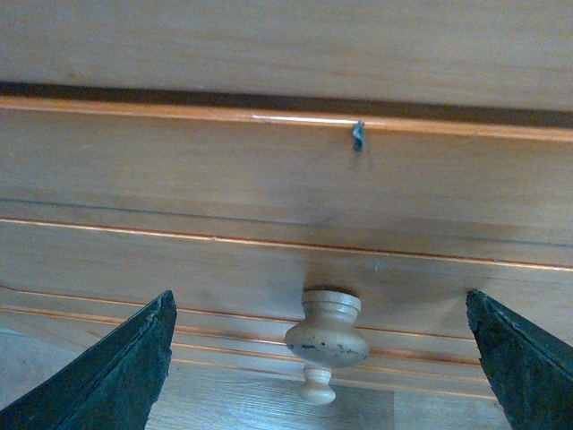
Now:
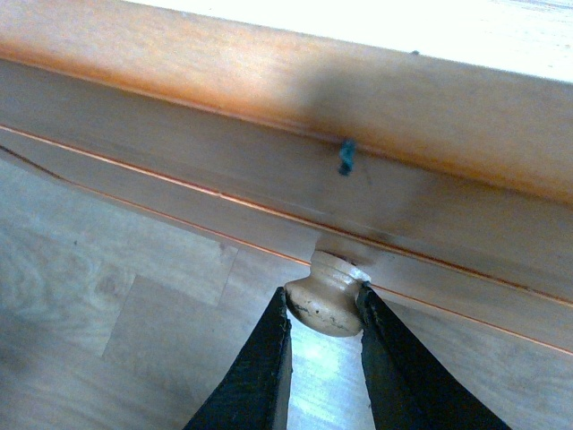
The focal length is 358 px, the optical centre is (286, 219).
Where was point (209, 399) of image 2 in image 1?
on the gripper
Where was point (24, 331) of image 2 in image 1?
out of view
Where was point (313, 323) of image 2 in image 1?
moved
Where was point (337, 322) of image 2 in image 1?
moved
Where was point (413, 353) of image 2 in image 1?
on the gripper
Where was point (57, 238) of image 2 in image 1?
out of view
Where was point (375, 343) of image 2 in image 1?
on the gripper
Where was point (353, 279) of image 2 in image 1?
moved
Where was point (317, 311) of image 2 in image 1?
moved
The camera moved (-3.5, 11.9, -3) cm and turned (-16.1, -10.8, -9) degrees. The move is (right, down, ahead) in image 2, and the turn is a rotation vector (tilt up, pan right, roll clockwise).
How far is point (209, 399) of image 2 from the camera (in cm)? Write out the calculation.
In image 1: it moves with the camera, so can't triangulate
Depth ≈ 6.2 cm
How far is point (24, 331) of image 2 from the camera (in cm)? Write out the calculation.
In image 1: out of view, so can't triangulate
Depth ≈ 45.8 cm
